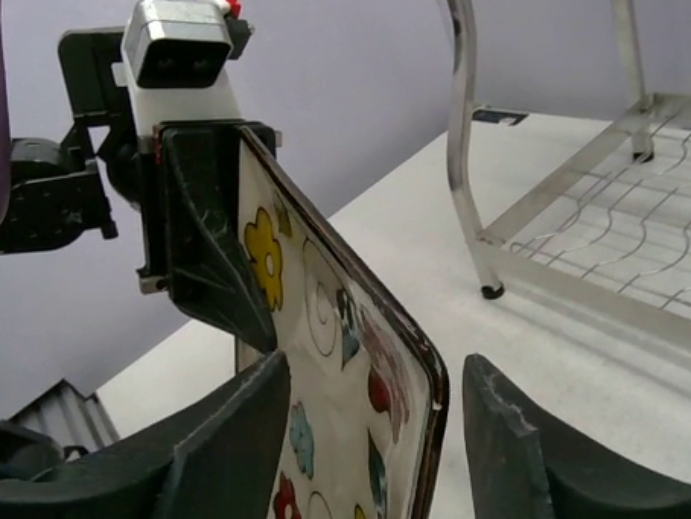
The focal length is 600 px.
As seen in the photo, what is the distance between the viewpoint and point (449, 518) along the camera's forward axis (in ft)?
1.367

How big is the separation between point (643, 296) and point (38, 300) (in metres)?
0.681

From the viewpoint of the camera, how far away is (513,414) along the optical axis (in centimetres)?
9.8

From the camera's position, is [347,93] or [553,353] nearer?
[553,353]

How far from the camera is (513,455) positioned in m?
0.081

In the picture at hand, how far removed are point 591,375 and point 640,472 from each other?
427 millimetres

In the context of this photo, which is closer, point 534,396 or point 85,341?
point 534,396

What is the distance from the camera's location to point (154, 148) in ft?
1.064

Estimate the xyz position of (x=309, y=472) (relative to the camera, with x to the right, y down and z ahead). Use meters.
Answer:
(-0.016, 0.094, 0.258)

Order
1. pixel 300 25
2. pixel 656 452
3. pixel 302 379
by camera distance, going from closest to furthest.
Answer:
pixel 302 379
pixel 656 452
pixel 300 25

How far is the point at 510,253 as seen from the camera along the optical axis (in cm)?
50.8

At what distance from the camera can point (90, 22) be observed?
70.3 centimetres

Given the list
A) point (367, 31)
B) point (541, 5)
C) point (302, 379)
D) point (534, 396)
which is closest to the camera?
point (302, 379)

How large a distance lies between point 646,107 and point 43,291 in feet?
2.396

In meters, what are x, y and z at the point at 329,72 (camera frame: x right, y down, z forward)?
(-0.021, -0.264, 0.869)

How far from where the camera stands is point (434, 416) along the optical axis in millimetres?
129

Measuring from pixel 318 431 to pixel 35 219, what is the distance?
0.772ft

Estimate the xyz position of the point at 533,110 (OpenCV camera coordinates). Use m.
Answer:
(0.284, -0.224, 0.892)

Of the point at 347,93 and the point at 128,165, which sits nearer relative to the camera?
the point at 128,165

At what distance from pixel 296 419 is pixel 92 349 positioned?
0.617 meters

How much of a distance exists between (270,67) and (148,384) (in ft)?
1.435

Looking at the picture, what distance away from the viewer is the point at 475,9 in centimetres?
87.1

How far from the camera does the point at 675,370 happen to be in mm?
432
